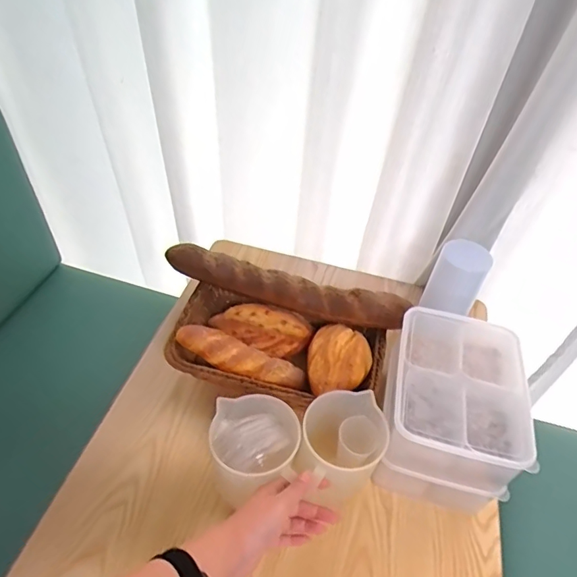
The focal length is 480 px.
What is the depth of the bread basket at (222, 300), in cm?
81.3
